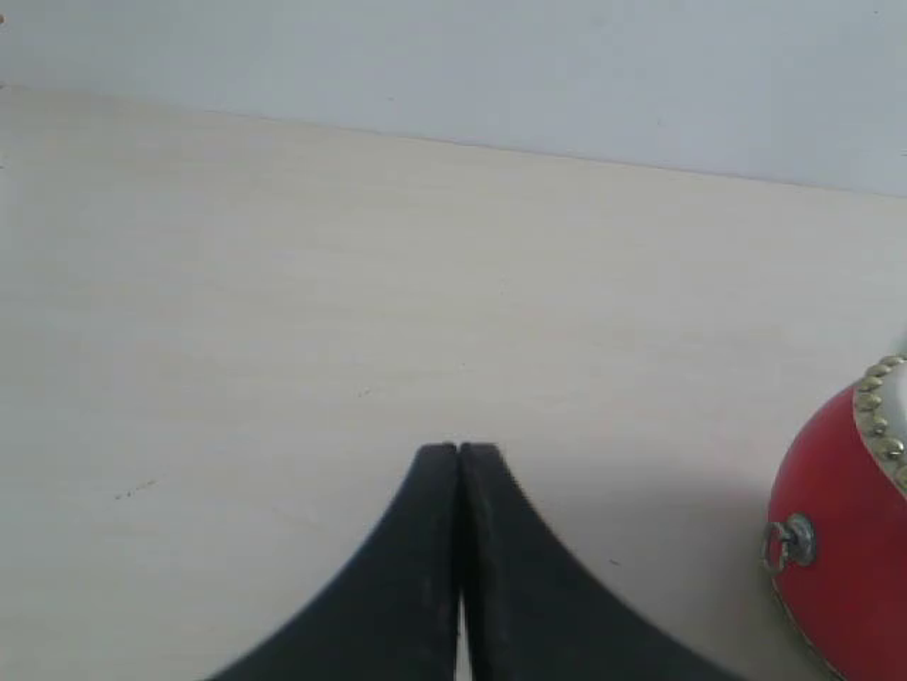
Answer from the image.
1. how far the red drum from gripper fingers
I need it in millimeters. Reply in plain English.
Measured at the fingertips, my distance to the red drum is 173 millimetres.
